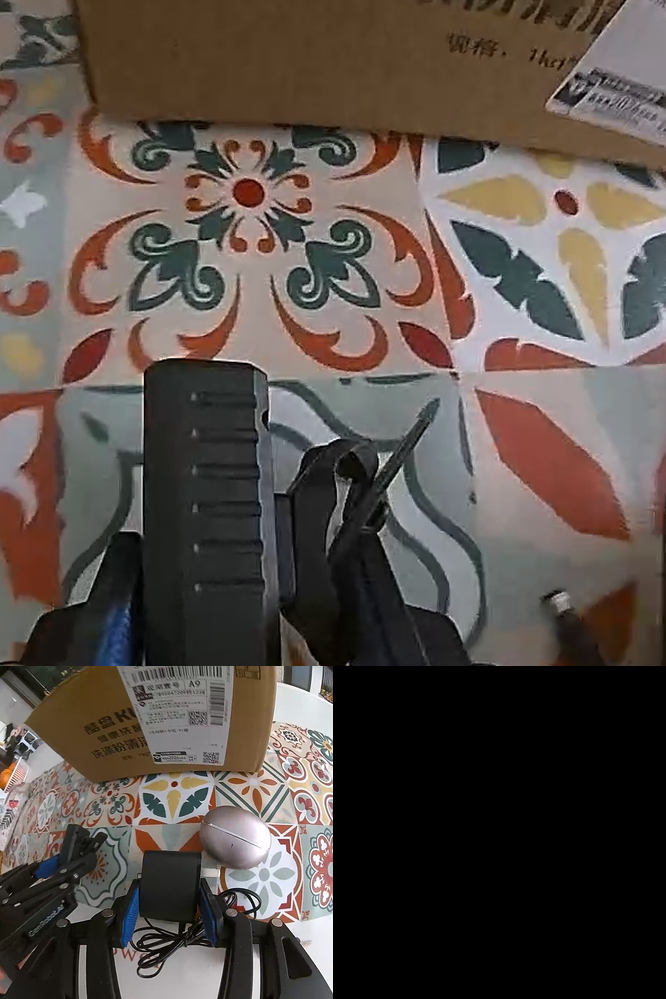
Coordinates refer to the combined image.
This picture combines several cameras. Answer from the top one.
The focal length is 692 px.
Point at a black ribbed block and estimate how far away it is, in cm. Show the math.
Pixel: (210, 518)
Edge pixels: (143, 580), (279, 576)
Size in pixels = sqrt((279 - 143)**2 + (580 - 576)**2) = 136 px
Physical size ~ 2.1 cm
Depth = focal length * physical size / size in pixels = 692 * 2.1 / 136 = 10.7 cm
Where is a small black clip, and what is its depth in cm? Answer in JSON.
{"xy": [343, 507], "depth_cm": 12.9}
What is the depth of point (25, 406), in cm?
15.1
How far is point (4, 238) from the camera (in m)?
0.163
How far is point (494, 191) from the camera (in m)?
0.178
